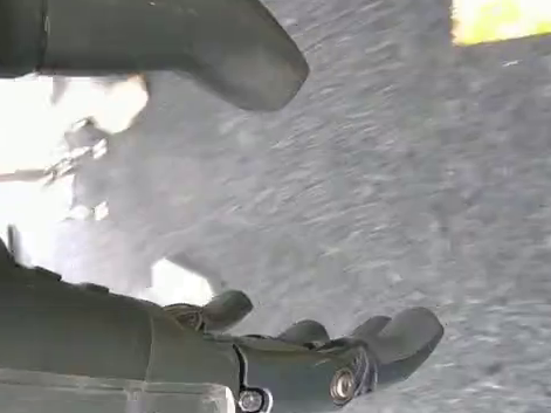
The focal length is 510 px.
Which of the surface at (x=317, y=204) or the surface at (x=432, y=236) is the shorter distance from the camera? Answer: surface at (x=432, y=236)
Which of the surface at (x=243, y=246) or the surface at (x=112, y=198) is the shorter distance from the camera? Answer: surface at (x=243, y=246)
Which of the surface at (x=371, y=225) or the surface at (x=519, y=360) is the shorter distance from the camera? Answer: surface at (x=519, y=360)
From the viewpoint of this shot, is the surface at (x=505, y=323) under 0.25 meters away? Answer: no
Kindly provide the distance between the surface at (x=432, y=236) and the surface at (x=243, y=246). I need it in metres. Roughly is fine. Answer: 0.44
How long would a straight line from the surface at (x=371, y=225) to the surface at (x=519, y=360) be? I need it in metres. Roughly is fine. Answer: 0.27
